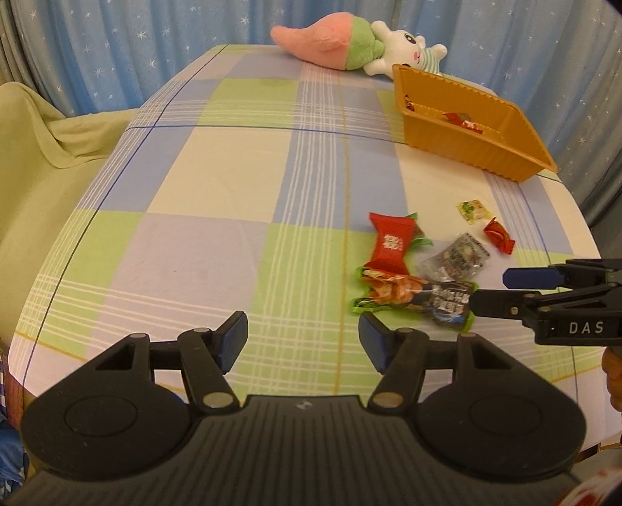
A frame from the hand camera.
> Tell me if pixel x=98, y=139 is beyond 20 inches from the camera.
Yes
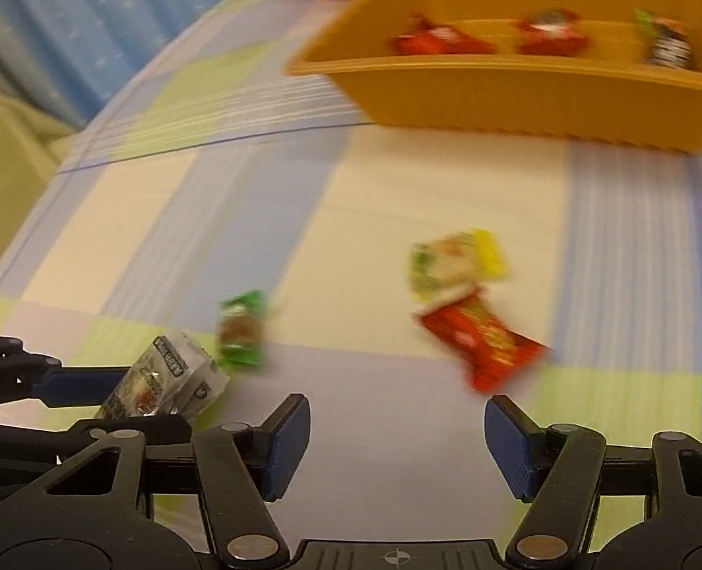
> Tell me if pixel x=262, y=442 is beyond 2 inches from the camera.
Yes
